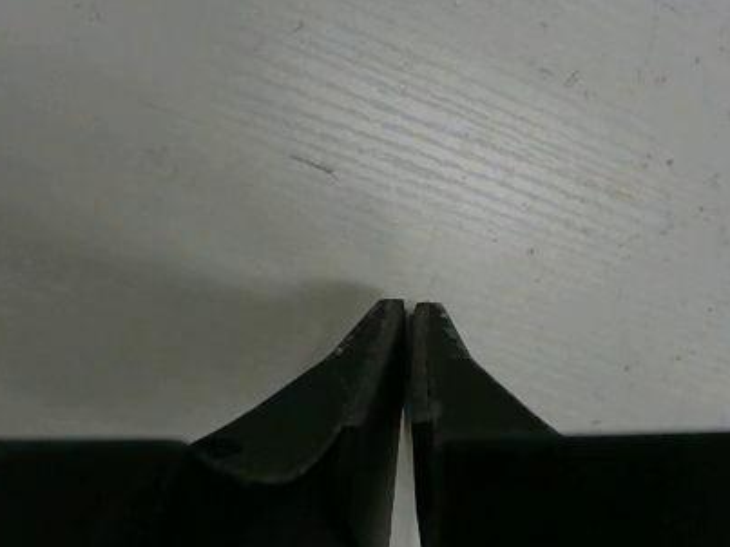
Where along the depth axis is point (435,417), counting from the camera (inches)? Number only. 3.4
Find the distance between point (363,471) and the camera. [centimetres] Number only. 9.3
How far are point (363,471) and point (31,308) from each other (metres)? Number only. 0.090
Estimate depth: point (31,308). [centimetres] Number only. 15.0
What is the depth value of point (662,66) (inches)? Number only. 6.9
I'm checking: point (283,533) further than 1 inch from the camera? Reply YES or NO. YES
